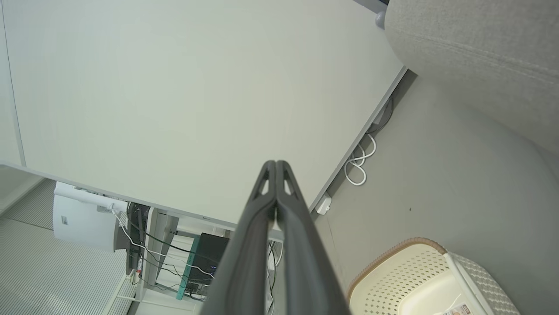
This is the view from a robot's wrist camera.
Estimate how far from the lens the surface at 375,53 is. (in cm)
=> Around 63.6 cm.
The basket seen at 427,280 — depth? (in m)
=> Around 0.450 m.
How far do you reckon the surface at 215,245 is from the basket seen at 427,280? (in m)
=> Around 1.907 m.
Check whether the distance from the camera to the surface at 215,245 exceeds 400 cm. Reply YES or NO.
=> NO.
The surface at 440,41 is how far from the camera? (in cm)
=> Around 23.3 cm.
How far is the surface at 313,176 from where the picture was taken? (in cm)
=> Around 87.3 cm.
